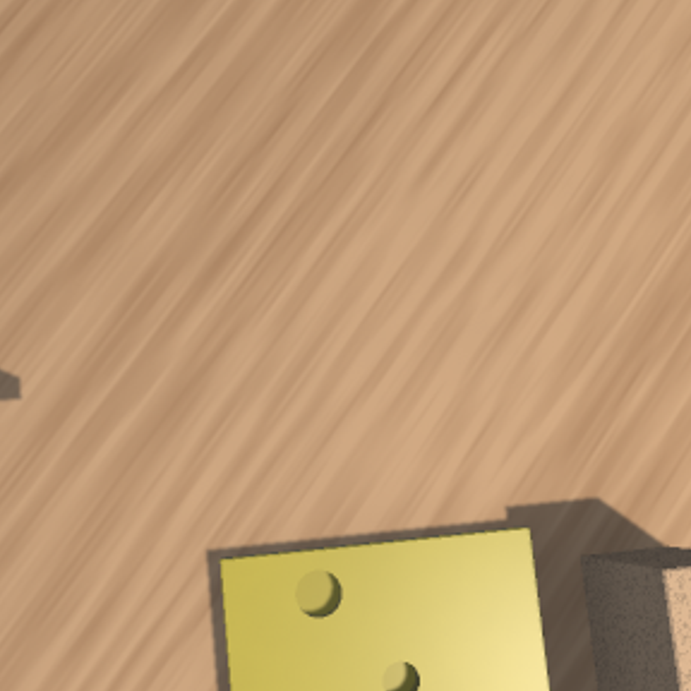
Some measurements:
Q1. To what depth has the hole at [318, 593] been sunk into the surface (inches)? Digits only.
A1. 0.3

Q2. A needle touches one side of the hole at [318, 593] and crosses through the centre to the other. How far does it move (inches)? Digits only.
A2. 0.7

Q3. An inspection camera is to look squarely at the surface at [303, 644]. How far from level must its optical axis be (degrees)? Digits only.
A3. 90

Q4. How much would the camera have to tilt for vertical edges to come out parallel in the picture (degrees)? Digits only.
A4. 78

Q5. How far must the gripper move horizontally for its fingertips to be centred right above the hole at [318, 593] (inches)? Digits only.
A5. 0.3

